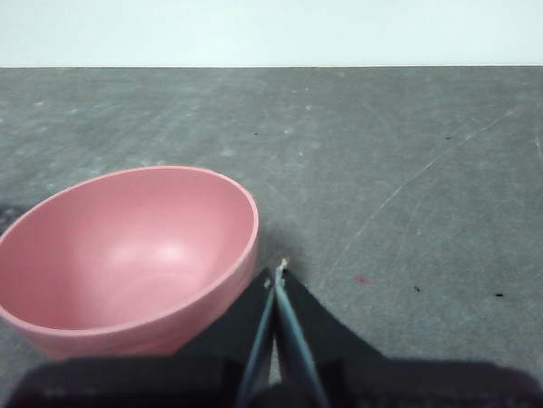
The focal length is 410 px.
I need to know which is nearer the camera, the surface at [4, 385] or the surface at [159, 235]. Tell me briefly.
The surface at [4, 385], by the look of it.

depth of the surface at [234, 198]
[centimetres] Tell me briefly.
Estimated at 27.2 centimetres.

What's the depth to the surface at [55, 115] in centimetres? Tell me briefly.
Looks like 60.0 centimetres.

distance from camera to the surface at [347, 144] in centimetres? Tell me briefly.
Close to 47.4 centimetres.

depth from camera for the surface at [64, 283]
[centimetres] Tell me briefly.
Roughly 27.0 centimetres from the viewpoint.

camera to the surface at [163, 12] distance pls
[centimetres] Tell me briefly.
Estimated at 73.7 centimetres.

How far apart, point to point, are the surface at [347, 144] and the surface at [163, 12] in centimetres? Tell me briefly.
Best guess: 47.2 centimetres.

